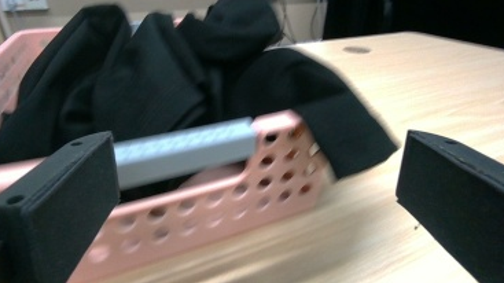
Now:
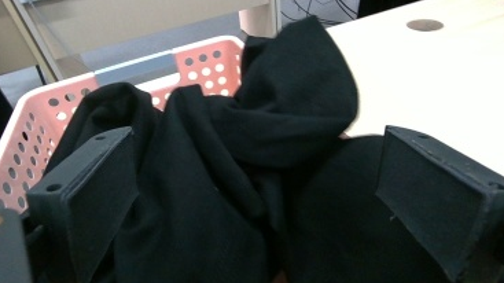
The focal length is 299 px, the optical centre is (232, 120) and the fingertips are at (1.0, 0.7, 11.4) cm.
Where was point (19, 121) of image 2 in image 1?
[7, 50]
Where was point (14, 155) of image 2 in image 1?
out of view
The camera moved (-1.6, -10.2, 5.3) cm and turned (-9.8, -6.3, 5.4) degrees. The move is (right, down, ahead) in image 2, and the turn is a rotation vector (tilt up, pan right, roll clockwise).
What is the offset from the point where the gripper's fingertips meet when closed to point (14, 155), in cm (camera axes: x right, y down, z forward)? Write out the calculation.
Same point in image 1: out of view, so can't triangulate
Depth by eye ≈ 20.2 cm
Right of the camera ≈ -14.9 cm
Down from the camera ≈ 2.4 cm
From the fingertips = (right, down, depth) - fingertips = (-14.9, 2.4, 20.2) - (1.0, 0.7, 11.4) = (-15.9, 1.7, 8.8) cm
Between the fingers? no
